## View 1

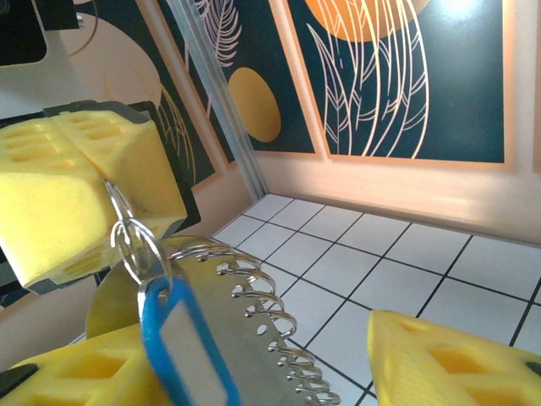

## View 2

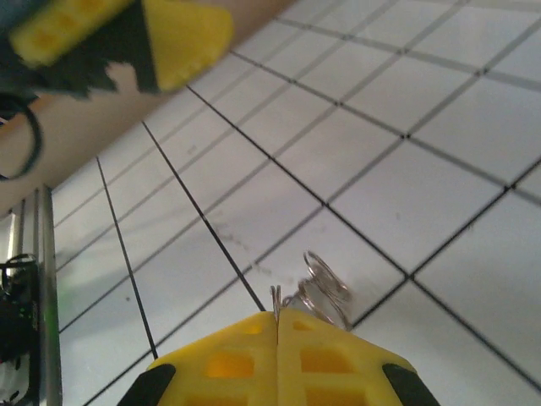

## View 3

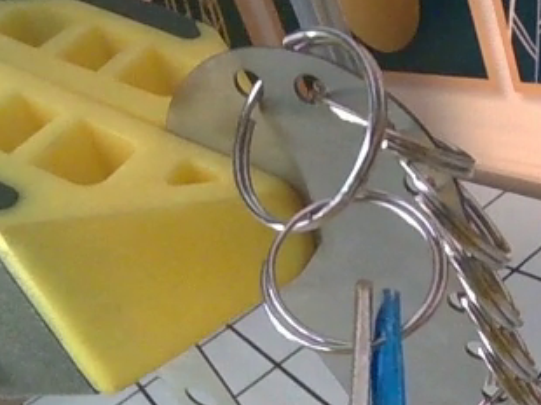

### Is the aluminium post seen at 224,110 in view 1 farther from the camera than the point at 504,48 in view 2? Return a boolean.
True

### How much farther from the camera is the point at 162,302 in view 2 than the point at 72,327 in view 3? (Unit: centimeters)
22.7

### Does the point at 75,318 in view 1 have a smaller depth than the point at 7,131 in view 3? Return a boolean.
False

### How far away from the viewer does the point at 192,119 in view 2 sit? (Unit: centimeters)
51.1

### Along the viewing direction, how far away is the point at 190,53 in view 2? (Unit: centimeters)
21.0

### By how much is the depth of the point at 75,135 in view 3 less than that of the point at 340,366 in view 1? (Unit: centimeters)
31.2

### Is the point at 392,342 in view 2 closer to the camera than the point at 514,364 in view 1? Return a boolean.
False

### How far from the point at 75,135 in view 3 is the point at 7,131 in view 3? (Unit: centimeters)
1.0

